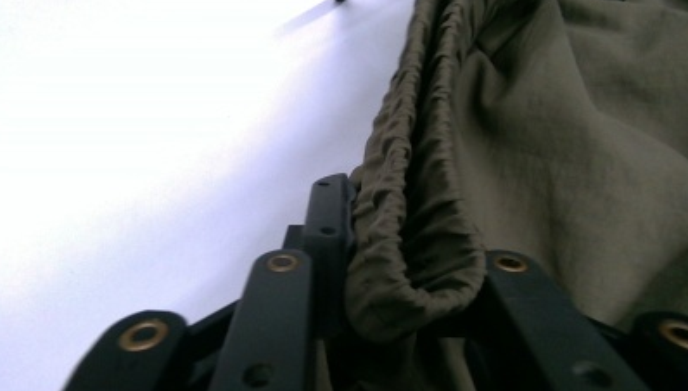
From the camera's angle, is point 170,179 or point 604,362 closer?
point 604,362

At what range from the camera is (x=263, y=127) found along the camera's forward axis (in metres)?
0.138

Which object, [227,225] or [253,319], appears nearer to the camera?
[253,319]

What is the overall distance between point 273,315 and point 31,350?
0.302 ft

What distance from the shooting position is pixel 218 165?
5.14 inches

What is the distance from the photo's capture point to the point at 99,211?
0.121 metres

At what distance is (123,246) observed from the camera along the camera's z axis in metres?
0.118

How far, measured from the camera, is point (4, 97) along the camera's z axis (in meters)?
0.133

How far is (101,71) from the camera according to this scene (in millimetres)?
142

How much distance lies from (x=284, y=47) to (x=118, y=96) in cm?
6.5

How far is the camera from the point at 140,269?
0.378 ft

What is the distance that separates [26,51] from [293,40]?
0.329ft

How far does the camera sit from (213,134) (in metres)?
0.135

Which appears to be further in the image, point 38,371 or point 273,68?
point 273,68

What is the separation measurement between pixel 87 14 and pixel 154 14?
26 millimetres

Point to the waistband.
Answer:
[414,166]

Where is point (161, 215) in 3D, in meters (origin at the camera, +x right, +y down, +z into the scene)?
(-0.059, 0.007, 0.122)

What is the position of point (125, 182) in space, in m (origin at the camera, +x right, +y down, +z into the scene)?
(-0.073, -0.004, 0.126)
